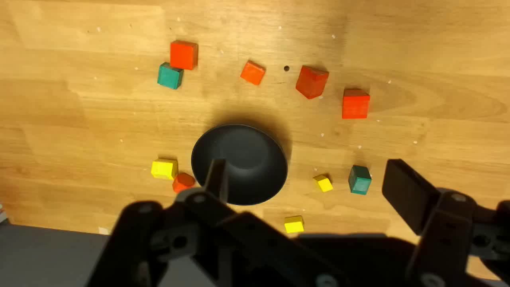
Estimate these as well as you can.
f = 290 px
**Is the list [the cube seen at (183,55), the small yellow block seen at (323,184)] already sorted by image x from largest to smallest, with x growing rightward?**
no

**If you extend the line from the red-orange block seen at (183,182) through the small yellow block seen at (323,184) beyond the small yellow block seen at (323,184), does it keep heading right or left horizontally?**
right

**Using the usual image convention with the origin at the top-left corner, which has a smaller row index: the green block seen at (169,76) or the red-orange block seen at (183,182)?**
the green block

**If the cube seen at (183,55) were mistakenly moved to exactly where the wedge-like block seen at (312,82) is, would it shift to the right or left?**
right

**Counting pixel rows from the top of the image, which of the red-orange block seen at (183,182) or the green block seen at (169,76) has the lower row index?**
the green block

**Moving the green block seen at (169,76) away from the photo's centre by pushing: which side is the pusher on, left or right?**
right

